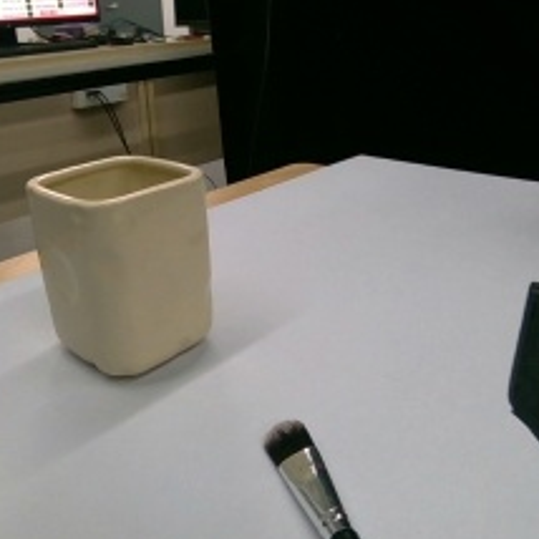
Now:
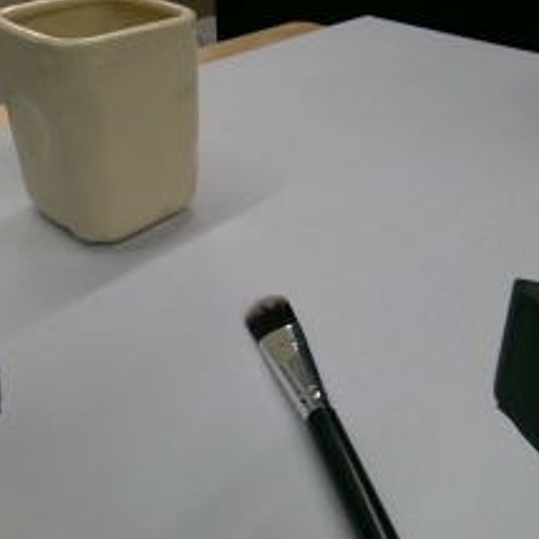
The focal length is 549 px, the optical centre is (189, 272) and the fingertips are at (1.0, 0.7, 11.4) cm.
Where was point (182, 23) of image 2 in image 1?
[192, 181]
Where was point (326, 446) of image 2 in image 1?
out of view
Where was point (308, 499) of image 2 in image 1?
out of view
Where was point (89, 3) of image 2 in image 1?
[111, 167]
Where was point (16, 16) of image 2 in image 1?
[50, 182]
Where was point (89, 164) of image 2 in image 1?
[113, 305]
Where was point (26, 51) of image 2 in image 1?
[58, 212]
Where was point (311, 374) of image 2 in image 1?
[330, 496]
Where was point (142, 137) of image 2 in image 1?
[160, 278]
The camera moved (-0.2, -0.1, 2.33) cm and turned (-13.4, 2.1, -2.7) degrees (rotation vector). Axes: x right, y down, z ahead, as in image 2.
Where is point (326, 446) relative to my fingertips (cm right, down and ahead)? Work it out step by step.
Match in image 1: out of view, so can't triangulate
Depth by eye ≈ 19.2 cm
Right of the camera = (x - centre x) · depth / focal length = (326 - 189) · 19.2 / 549 = 4.8 cm
Down from the camera = (y - centre y) · depth / focal length = (446 - 272) · 19.2 / 549 = 6.1 cm
Offset = (right, down, depth) - fingertips = (4.8, 6.1, 19.2) - (1.0, 0.7, 11.4) = (3.8, 5.4, 7.8) cm
If I closed now, would that point be between the fingertips? no
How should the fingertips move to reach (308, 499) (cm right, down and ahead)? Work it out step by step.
Match in image 1: out of view, so can't triangulate
Depth by eye ≈ 18.3 cm
Right of the camera = (x - centre x) · depth / focal length = (308 - 189) · 18.3 / 549 = 4.0 cm
Down from the camera = (y - centre y) · depth / focal length = (499 - 272) · 18.3 / 549 = 7.6 cm
Offset = (right, down, depth) - fingertips = (4.0, 7.6, 18.3) - (1.0, 0.7, 11.4) = (3.0, 6.9, 6.9) cm
If I closed now, would that point be between the fingertips? no
